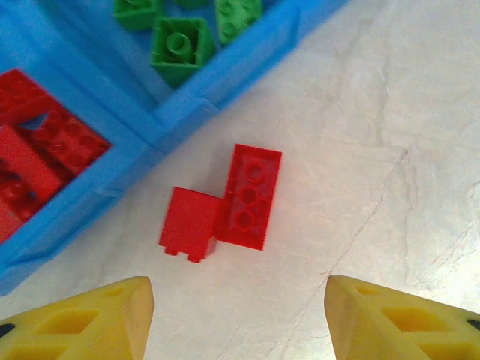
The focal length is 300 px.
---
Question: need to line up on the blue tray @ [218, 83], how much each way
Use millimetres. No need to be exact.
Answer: 10 to the left / 49 up

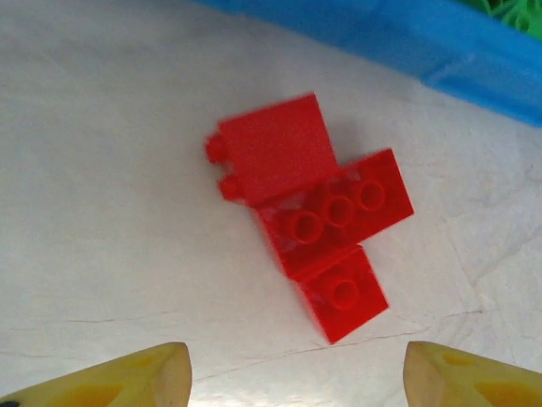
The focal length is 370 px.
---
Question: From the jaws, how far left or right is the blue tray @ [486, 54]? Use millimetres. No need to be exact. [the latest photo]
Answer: 68 to the right

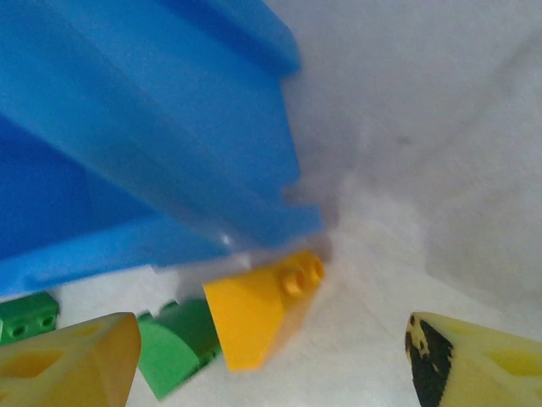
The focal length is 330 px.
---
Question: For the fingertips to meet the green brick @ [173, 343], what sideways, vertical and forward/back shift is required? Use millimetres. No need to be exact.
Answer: 37 to the left / 29 down / 21 forward

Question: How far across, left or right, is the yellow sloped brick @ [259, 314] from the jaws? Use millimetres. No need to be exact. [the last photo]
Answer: 4 to the left

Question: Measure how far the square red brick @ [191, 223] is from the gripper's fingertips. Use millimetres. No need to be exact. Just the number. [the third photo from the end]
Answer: 95

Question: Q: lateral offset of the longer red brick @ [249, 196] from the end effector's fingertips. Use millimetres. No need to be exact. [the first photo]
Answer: 8 to the right

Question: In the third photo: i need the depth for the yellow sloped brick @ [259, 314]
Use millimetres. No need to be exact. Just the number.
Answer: 105

